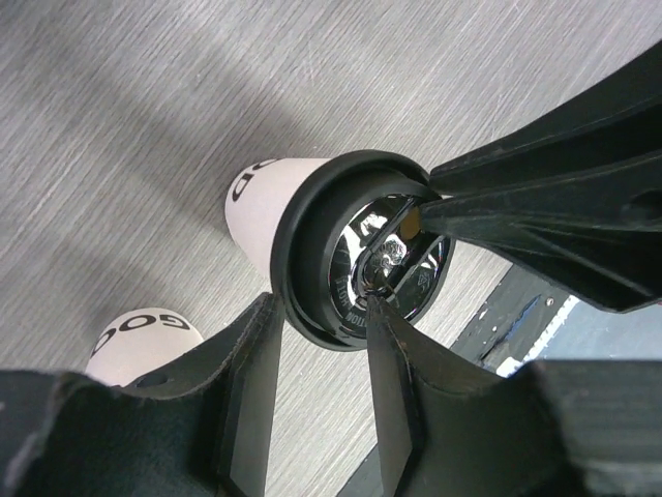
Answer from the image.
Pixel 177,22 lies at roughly 8.4in from the camera.
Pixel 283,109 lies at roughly 9.9in from the camera.
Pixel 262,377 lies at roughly 4.2in from the camera.
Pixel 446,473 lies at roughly 2.4in from the camera.
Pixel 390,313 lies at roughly 4.6in from the camera.
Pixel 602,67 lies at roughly 14.5in from the camera.
